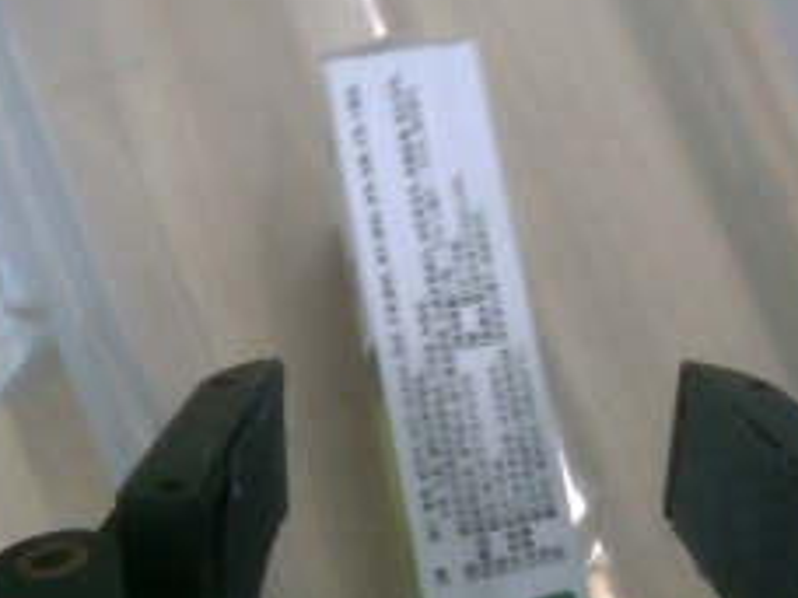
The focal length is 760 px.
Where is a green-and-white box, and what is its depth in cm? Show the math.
Pixel: (432, 250)
Edge pixels: (391, 434), (546, 402)
Apparent span = √((546 − 391)² + (434 − 402)²) = 158 px
Physical span ≈ 2.6 cm
Distance from the camera = focal length × physical span ÷ apparent span = 760 × 2.6 ÷ 158 = 12.5 cm
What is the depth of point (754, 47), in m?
0.239
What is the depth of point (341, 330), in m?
0.222
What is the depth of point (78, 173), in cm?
22.1
